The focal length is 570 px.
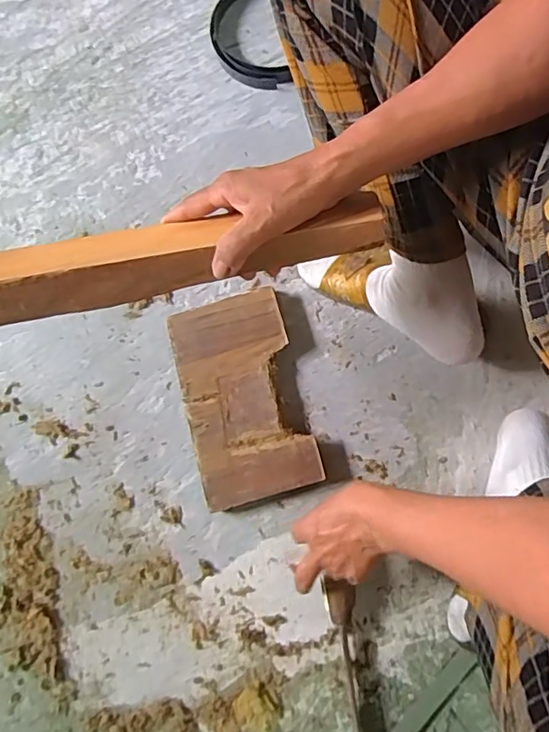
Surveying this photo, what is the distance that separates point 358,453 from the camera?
619 millimetres

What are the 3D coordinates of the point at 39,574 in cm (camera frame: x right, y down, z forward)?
(-23.4, 20.6, 64.1)

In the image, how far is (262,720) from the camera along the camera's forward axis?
0.589 m

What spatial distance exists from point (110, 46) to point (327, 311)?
455 millimetres

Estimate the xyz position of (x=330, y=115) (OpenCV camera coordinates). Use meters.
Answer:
(0.046, -0.207, 0.445)

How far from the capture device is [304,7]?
0.389 meters

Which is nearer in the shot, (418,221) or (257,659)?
(418,221)

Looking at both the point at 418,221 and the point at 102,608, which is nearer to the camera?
the point at 418,221

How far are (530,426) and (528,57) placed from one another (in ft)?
1.069

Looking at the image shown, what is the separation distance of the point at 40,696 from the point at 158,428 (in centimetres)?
26.7

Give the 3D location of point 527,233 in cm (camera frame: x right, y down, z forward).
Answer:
(16.7, -8.8, 35.4)

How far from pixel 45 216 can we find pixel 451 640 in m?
0.643

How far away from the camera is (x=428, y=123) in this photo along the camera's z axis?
358 mm

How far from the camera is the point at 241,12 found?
700mm

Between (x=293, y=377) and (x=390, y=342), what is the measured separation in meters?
0.115

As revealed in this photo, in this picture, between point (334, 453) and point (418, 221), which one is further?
point (334, 453)

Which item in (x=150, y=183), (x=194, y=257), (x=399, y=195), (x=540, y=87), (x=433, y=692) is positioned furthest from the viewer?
(x=150, y=183)

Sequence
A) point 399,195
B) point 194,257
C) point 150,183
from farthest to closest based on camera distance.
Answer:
point 150,183, point 399,195, point 194,257

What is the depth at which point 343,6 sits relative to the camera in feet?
1.220

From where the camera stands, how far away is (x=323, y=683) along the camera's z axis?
590 mm

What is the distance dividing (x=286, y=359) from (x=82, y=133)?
15.32 inches

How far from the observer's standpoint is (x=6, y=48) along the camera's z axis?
0.739m

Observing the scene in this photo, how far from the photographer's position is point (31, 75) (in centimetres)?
72.9
